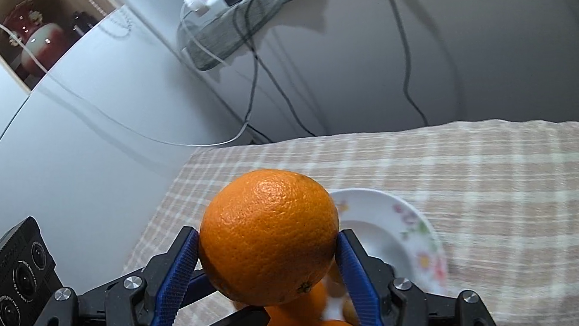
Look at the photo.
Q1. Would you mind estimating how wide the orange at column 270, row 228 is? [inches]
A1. Probably around 2.4 in.

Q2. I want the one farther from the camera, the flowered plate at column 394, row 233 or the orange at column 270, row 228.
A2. My answer is the flowered plate.

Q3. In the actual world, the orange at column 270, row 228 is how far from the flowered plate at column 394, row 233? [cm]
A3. approx 12.2 cm

